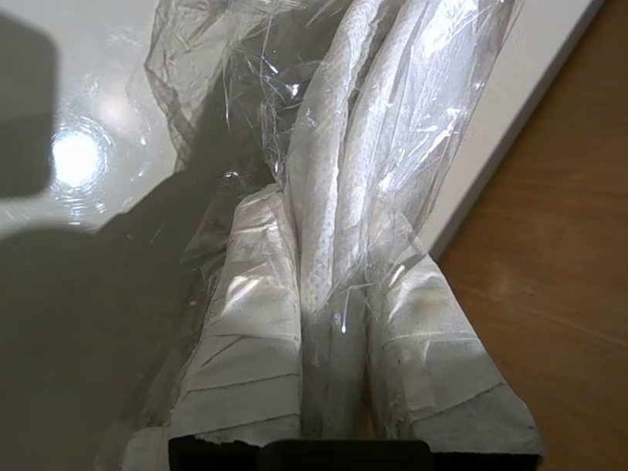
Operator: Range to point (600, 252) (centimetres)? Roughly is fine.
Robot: Its depth is about 16 cm.
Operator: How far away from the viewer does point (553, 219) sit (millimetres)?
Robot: I'd say 177 mm.
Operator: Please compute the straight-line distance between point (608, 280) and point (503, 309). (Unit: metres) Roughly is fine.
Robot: It's about 0.03 m.
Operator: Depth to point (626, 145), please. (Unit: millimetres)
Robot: Somewhere near 173 mm.
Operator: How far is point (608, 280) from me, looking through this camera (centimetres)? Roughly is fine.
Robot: 16 cm, roughly.
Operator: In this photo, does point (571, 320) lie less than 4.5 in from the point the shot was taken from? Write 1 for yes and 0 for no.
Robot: 0
